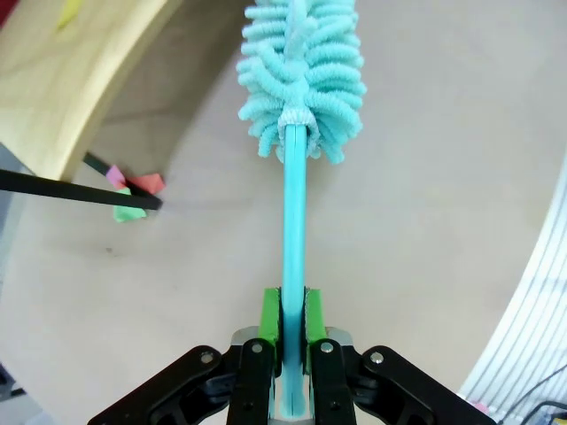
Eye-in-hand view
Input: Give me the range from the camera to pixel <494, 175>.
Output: 30.2 cm
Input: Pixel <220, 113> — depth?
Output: 32.2 cm
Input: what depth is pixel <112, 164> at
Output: 33.0 cm
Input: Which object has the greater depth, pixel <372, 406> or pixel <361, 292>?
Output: pixel <361, 292>
